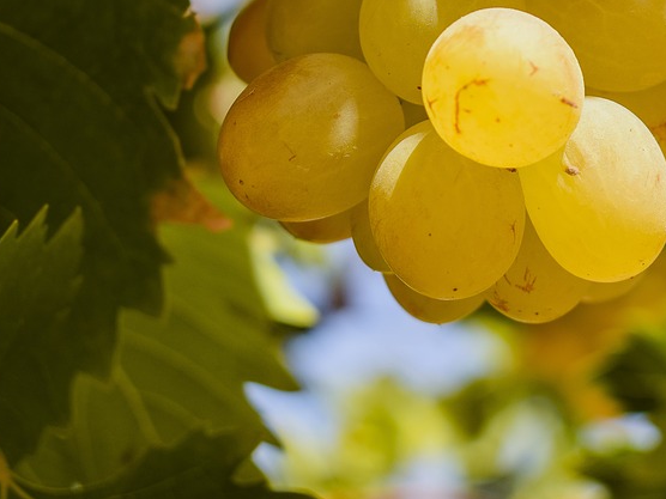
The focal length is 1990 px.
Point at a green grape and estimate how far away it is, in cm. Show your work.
Position in the image: (308, 137)
Opposite edges: (231, 189), (382, 86)
Size in pixels = sqrt((382 - 231)^2 + (189 - 86)^2) = 183 px
Actual size ≈ 2.0 cm
Depth = focal length * actual size / size in pixels = 1990 * 2.0 / 183 = 21.7 cm
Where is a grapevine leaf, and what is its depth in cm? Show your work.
Position in the image: (173, 364)
Opposite edges: (68, 484), (249, 223)
Size in pixels = sqrt((249 - 68)^2 + (484 - 223)^2) = 318 px
Actual size ≈ 5.0 cm
Depth = focal length * actual size / size in pixels = 1990 * 5.0 / 318 = 31.3 cm
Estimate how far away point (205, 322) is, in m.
0.321
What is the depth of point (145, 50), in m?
0.252
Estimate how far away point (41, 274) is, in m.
0.240
